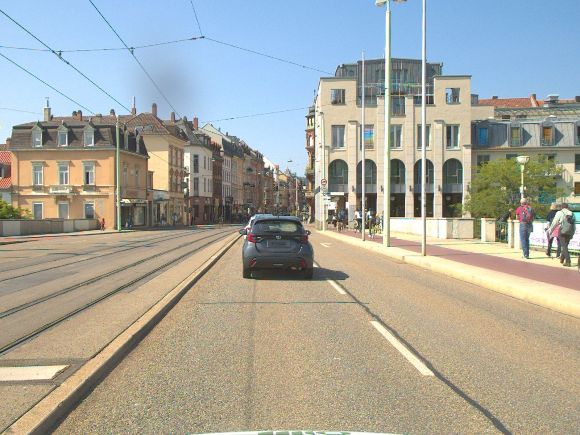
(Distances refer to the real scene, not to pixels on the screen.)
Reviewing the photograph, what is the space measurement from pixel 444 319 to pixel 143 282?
6.77 m

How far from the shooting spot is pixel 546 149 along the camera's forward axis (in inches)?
2322

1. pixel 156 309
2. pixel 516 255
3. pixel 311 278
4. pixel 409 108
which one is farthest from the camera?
pixel 409 108

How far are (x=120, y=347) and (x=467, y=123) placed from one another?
57078 mm

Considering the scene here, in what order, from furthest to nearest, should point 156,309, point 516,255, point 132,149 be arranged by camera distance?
point 132,149
point 516,255
point 156,309

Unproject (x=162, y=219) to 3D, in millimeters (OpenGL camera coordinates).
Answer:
(-16280, -194, -74049)

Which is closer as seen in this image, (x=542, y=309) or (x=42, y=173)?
(x=542, y=309)

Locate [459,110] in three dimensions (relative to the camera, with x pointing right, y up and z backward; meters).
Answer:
(16.97, 10.25, -58.98)

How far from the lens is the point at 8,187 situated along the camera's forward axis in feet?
201

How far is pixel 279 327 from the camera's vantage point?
8.09 m

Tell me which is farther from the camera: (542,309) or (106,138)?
(106,138)

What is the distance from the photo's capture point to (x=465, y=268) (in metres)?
15.5

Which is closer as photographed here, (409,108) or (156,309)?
(156,309)

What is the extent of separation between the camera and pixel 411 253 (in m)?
21.5

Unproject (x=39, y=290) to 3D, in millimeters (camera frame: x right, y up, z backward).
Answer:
(-4939, -1365, -11397)

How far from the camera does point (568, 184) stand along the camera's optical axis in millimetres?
59050

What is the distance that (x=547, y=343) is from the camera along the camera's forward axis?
734cm

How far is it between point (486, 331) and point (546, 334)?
2.47 ft

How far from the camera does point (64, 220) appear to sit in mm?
51868

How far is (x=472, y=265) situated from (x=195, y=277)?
301 inches

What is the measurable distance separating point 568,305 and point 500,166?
153ft

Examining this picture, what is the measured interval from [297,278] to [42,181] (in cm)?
5379

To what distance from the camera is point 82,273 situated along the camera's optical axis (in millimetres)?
14578
